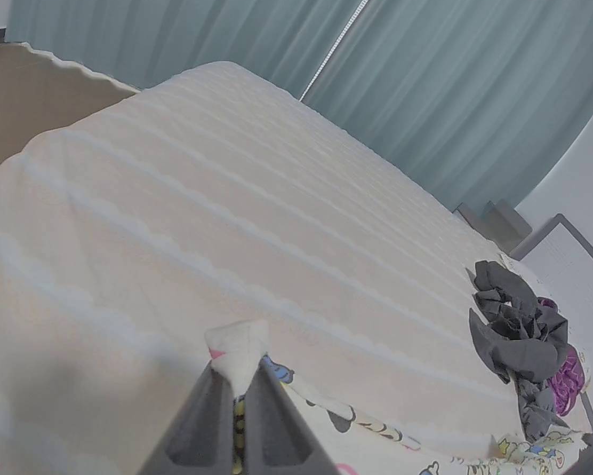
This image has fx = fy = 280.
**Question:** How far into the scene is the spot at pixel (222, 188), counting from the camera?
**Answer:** 11.7 inches

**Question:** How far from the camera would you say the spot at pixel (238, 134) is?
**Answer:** 16.9 inches

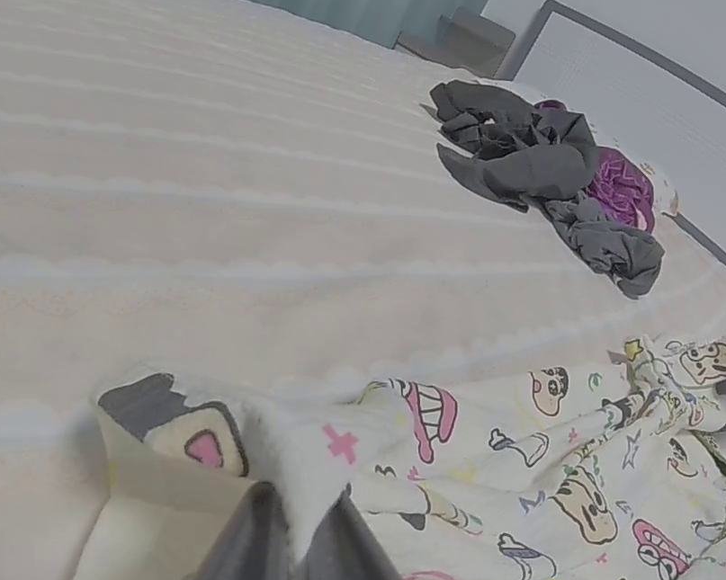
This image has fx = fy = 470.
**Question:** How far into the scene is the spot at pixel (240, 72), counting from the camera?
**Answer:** 20.7 inches

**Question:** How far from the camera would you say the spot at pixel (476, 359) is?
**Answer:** 11.7 inches

